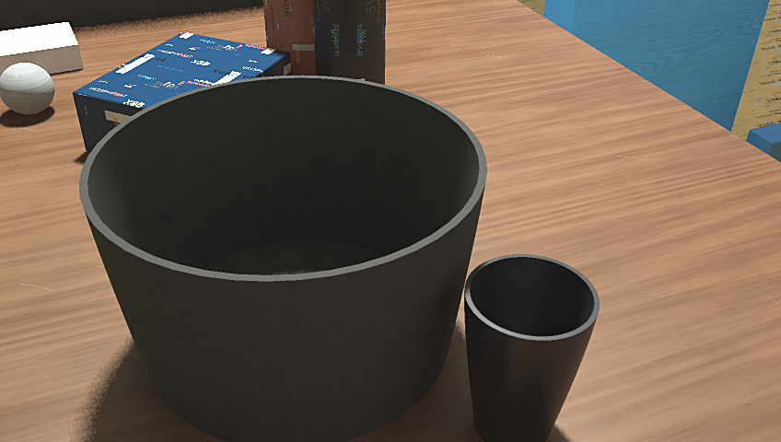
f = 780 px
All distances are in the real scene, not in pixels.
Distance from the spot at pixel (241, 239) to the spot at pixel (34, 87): 25 centimetres
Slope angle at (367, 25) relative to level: 90°
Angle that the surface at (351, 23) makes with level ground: 90°
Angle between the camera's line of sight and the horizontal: 34°
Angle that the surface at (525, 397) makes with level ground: 82°
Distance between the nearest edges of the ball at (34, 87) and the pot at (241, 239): 24 centimetres
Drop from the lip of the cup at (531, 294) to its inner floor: 8 centimetres
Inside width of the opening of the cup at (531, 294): 5 centimetres
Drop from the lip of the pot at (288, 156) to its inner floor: 10 centimetres
